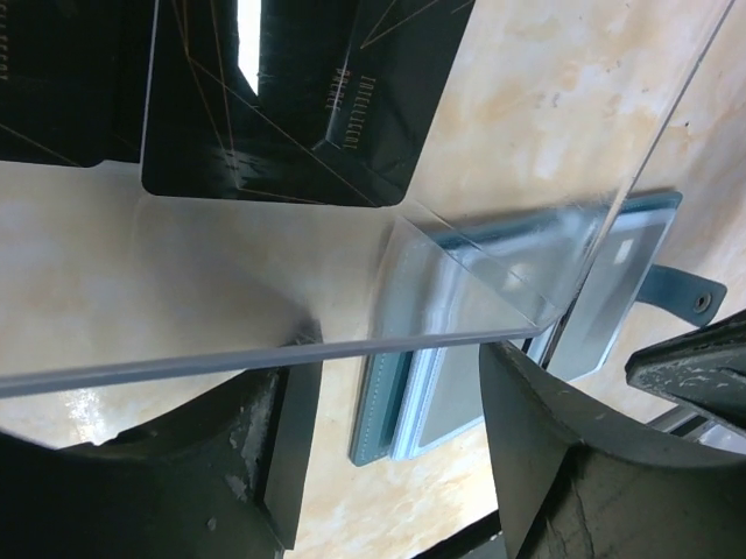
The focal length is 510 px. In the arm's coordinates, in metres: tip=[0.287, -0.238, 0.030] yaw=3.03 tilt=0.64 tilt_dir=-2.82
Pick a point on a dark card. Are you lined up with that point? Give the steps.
Dark card: at (296, 82)
Spot straight below the gripper: (367, 315)
Error right in the picture ≈ -0.023 m
Error up in the picture ≈ 0.078 m
Picture right, in the arm's axes = (cos(yaw), sin(yaw)) = (cos(3.03), sin(3.03)) = (-0.994, 0.111)
Picture up, in the arm's axes = (-sin(yaw), cos(yaw)) = (-0.111, -0.994)
Move = error right * picture right + error up * picture up = -0.023 * (-0.994, 0.111) + 0.078 * (-0.111, -0.994) = (0.014, -0.080) m
Goal = tip + move = (0.287, -0.238) + (0.014, -0.080) = (0.301, -0.318) m
Length of the move = sqrt(0.014^2 + (-0.080)^2) = 0.081 m
Lined up (within 0.02 m)? 0.081 >= 0.02, so no
